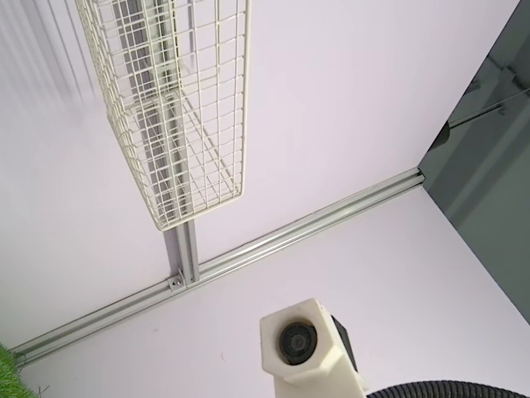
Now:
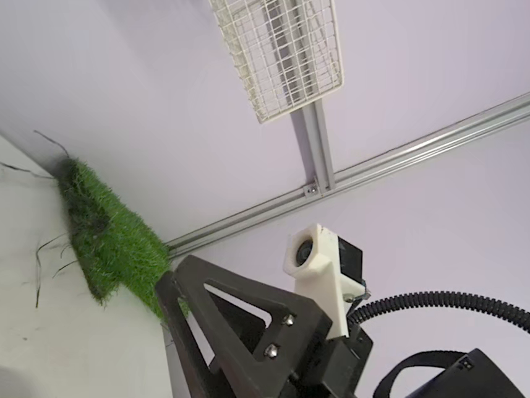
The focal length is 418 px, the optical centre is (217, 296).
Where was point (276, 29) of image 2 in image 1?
[153, 137]
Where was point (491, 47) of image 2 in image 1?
[322, 162]
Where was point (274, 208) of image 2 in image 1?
[137, 303]
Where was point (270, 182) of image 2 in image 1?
[134, 278]
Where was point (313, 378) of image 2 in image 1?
moved
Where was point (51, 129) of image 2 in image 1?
out of view
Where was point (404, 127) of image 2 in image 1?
[256, 224]
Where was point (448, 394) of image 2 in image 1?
moved
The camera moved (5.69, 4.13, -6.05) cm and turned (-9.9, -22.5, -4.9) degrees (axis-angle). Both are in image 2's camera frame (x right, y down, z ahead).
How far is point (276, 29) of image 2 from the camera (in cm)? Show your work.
Same point in image 1: (153, 137)
Lens distortion: small, but non-square pixels can throw off triangulation
Estimated depth ≈ 46.8 cm
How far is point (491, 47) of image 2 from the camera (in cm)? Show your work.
Same point in image 1: (322, 162)
Lens distortion: small, but non-square pixels can throw off triangulation
Estimated depth ≈ 61.6 cm
